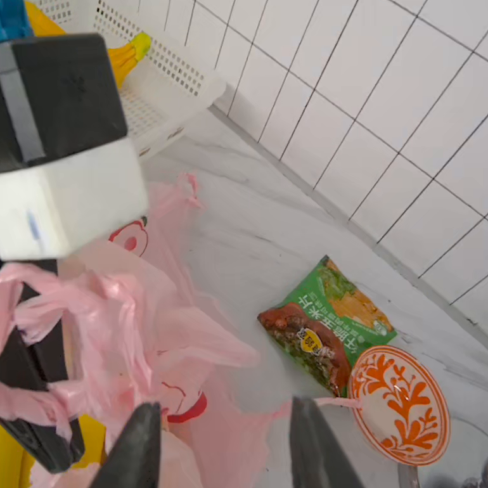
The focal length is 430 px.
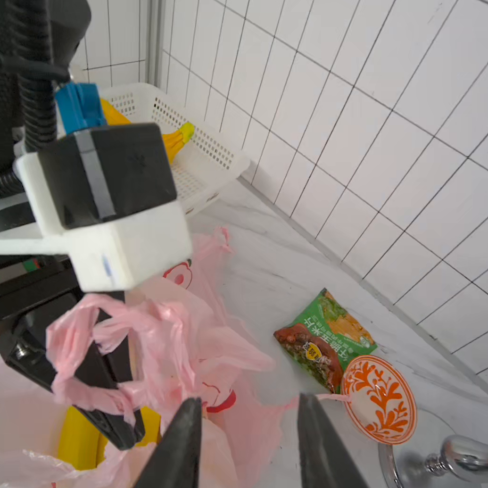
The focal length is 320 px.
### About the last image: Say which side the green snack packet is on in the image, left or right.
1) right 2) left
1) right

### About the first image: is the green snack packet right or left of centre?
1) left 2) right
2) right

